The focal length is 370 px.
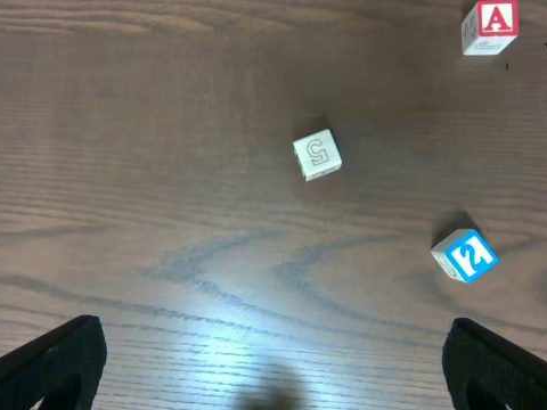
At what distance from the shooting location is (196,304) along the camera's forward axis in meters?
0.32

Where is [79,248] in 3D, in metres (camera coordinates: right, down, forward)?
(-0.174, 0.039, 0.329)

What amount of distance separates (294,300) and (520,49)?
0.28m

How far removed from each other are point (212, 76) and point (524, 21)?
0.889 feet

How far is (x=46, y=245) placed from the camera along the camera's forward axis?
1.087 feet

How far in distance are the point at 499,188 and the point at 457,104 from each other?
0.257 ft

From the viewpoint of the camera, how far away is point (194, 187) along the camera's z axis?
0.33 meters

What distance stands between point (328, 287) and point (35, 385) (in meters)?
0.26

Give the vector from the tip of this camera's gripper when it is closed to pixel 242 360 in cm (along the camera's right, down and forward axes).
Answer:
(-2.5, 9.7, 21.5)

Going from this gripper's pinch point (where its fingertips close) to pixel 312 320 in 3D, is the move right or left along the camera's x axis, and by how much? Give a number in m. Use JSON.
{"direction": "right", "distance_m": 0.034}

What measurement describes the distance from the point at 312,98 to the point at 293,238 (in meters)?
0.12

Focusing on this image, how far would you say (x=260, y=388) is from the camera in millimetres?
308

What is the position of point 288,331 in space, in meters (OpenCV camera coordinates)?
(0.013, 0.106, 0.309)

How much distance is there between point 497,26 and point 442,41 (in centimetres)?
4.3

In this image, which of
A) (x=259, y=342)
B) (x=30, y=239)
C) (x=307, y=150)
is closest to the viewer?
(x=307, y=150)

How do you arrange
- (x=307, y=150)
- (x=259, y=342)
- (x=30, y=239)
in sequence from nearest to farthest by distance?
(x=307, y=150) → (x=259, y=342) → (x=30, y=239)

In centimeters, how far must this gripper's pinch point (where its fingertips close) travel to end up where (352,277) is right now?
22.5

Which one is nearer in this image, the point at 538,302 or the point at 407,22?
the point at 538,302

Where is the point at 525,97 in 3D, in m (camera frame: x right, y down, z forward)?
(0.210, -0.090, 0.307)

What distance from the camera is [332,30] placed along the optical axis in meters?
0.33

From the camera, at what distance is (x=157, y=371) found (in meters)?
0.32

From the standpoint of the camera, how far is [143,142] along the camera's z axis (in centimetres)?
33.1

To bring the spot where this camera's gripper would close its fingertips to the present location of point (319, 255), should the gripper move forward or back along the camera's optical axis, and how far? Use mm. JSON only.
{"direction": "forward", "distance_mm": 217}

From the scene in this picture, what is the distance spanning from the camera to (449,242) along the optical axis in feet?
0.95

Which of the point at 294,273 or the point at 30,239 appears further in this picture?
the point at 30,239

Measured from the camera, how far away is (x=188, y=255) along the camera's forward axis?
0.32 m
